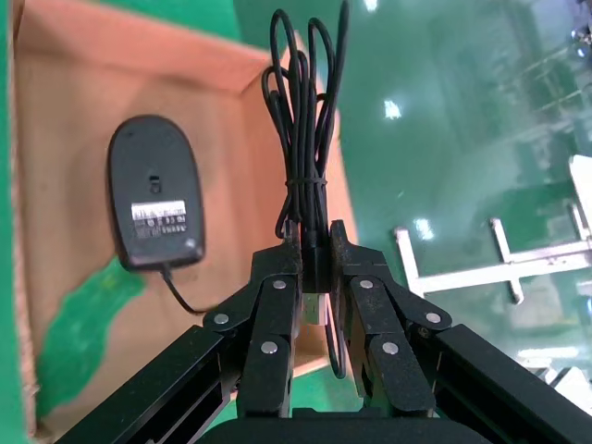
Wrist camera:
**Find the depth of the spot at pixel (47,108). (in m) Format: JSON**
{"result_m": 0.255}

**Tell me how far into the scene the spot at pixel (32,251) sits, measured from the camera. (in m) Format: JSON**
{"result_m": 0.230}

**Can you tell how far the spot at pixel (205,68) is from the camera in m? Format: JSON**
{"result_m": 0.318}

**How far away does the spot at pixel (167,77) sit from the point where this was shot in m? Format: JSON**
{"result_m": 0.313}

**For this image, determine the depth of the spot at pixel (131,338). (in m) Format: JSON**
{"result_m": 0.254}

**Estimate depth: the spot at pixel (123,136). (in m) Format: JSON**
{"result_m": 0.269}

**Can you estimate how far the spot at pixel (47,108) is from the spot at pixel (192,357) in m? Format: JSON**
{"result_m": 0.241}

